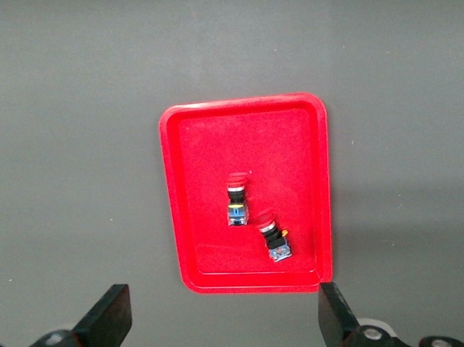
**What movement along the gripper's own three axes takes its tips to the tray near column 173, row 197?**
Left: 12 cm, up: 0 cm, forward: 40 cm

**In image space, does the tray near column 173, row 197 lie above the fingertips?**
Yes

